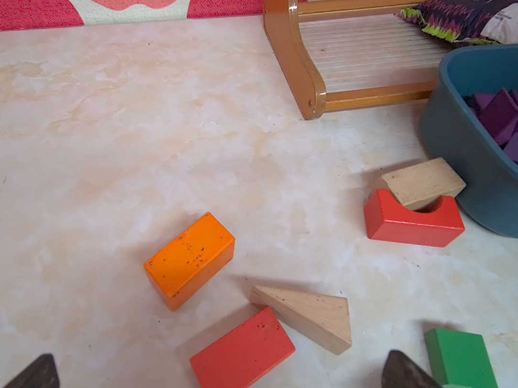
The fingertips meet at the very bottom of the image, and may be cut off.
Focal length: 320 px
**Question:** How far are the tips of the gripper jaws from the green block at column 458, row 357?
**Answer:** ~18.5 cm

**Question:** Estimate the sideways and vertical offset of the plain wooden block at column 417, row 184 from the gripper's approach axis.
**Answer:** 15.7 cm to the right and 2.5 cm down

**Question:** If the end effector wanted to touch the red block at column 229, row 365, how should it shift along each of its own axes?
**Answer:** 0.8 cm to the right, 8.9 cm down and 6.3 cm forward

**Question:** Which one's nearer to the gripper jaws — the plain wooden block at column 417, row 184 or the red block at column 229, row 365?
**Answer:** The red block

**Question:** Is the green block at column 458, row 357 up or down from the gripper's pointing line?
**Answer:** Down

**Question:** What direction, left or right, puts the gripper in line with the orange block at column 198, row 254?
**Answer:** Left

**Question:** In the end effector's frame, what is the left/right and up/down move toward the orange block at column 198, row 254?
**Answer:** 1.2 cm to the left and 5.0 cm down

